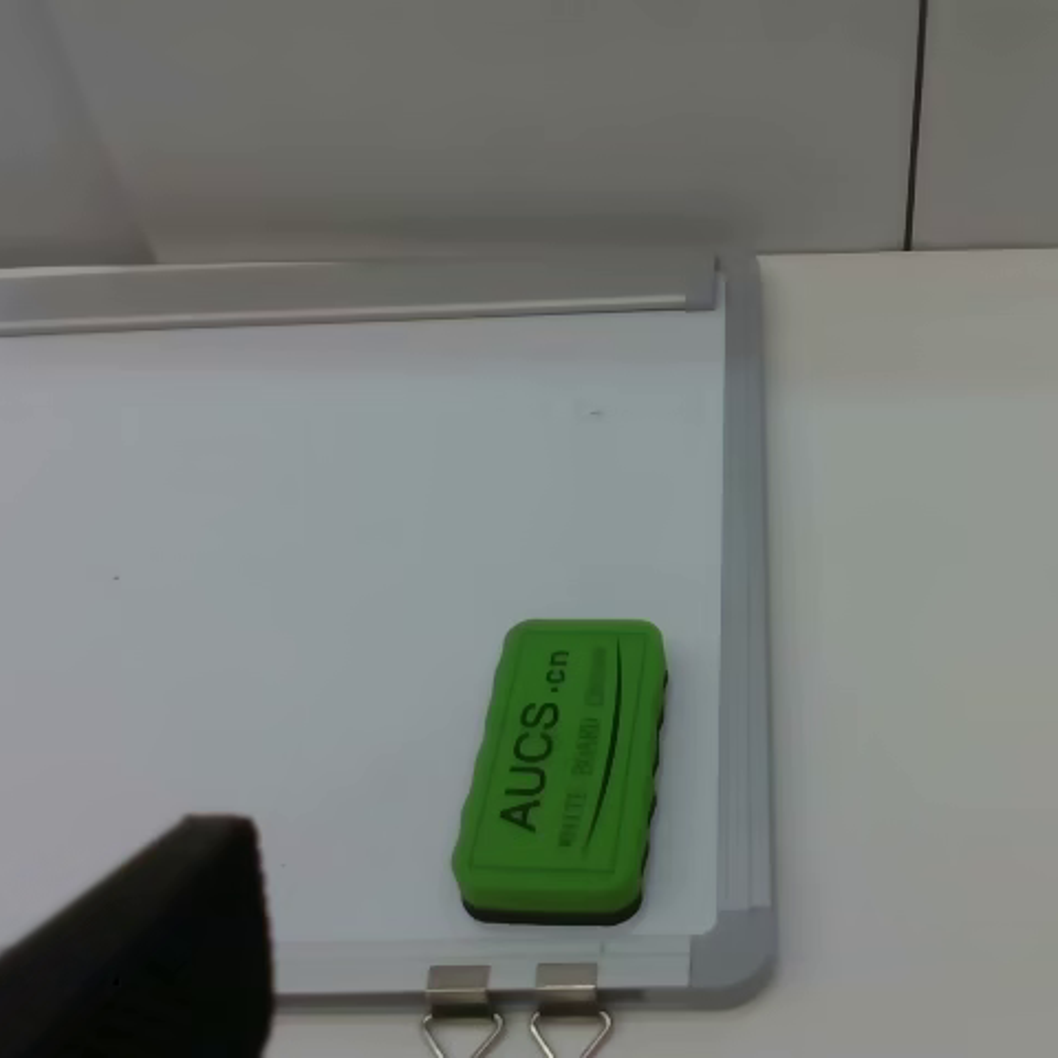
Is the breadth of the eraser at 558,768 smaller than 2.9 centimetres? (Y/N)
N

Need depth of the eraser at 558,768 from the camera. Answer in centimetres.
About 42.3 centimetres

